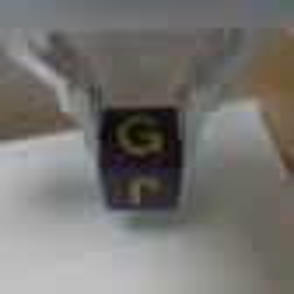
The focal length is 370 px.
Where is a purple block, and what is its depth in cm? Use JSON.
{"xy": [145, 162], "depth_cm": 17.8}
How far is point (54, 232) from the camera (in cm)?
21.1
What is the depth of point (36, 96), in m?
0.366
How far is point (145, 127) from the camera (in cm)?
18.8
